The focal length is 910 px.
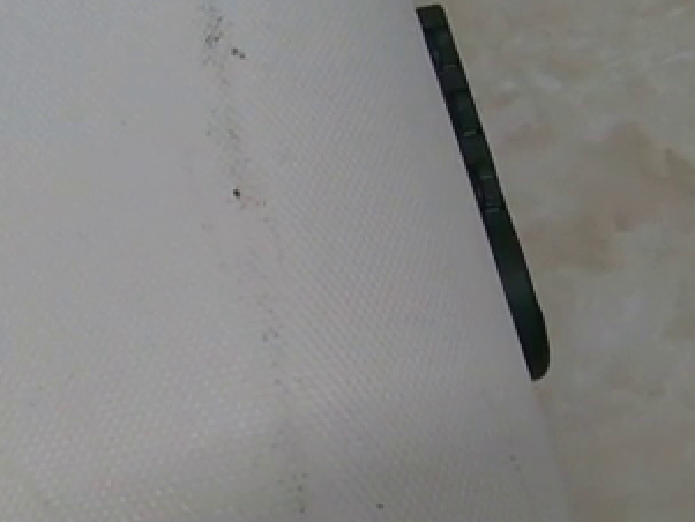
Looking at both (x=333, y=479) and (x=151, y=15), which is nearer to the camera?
(x=333, y=479)

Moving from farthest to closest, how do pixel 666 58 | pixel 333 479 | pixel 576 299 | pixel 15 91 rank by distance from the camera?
1. pixel 666 58
2. pixel 576 299
3. pixel 15 91
4. pixel 333 479

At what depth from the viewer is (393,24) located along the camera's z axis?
133 millimetres

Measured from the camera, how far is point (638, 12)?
0.40 meters

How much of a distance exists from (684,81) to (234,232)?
1.028 feet

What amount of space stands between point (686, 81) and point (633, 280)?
0.300 feet

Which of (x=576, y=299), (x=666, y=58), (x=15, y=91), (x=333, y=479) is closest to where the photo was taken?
(x=333, y=479)

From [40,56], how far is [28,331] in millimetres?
41

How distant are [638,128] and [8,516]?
32.4cm

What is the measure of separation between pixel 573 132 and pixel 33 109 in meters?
0.29

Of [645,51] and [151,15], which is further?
[645,51]

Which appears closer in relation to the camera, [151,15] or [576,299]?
[151,15]

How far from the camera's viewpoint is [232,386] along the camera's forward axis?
0.10 metres

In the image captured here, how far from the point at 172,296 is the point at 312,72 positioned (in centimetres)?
3.7

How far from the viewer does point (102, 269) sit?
0.11 m

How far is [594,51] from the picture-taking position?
39.3cm

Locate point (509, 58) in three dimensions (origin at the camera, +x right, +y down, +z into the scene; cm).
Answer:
(6.3, -8.1, 39.3)

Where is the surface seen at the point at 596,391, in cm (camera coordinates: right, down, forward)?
(8.3, 4.5, 32.4)

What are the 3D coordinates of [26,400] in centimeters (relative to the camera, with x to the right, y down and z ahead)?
(-3.8, 1.6, 10.3)

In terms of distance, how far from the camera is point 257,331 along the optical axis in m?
0.11

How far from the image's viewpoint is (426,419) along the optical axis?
0.11m

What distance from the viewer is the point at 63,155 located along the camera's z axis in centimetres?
11.7

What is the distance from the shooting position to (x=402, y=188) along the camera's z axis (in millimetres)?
120
